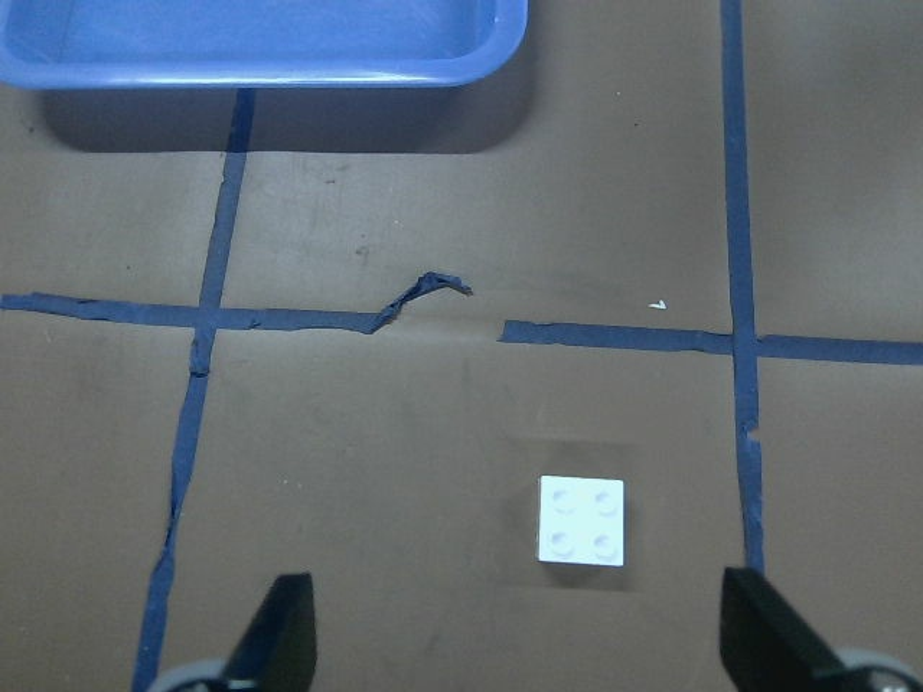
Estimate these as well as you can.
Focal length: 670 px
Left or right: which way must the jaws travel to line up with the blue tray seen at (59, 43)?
I'm going with left.
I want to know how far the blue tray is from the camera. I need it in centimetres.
The blue tray sits about 34.6 centimetres away.
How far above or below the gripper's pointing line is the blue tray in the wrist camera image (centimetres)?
Looks like 19.3 centimetres up.
